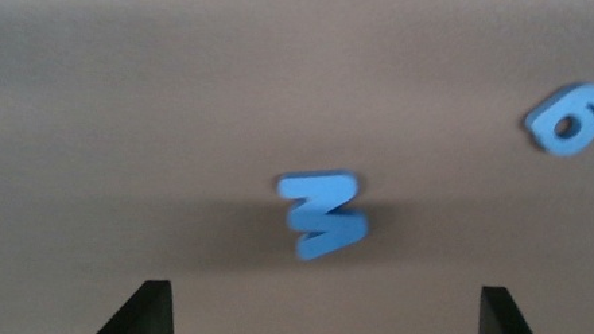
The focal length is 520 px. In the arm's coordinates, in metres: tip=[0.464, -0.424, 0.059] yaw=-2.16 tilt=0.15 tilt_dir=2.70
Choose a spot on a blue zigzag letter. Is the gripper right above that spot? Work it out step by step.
Blue zigzag letter: at (323, 216)
Spot straight below the gripper: (332, 226)
Error right in the image ≈ -0.003 m
Error up in the image ≈ 0.005 m
Image right, in the arm's axes = (cos(yaw), sin(yaw)) = (cos(-2.16), sin(-2.16)) = (-0.556, -0.831)
Image up, in the arm's axes = (-sin(yaw), cos(yaw)) = (0.831, -0.556)
Move = error right * image right + error up * image up = -0.003 * (-0.556, -0.831) + 0.005 * (0.831, -0.556) = (0.006, 0.000) m
Target = tip + move = (0.464, -0.424) + (0.006, 0.000) = (0.470, -0.424) m
Distance to move = sqrt(0.006^2 + 0.000^2) = 0.006 m
Lined up (within 0.02 m)? 0.006 < 0.02, so yes
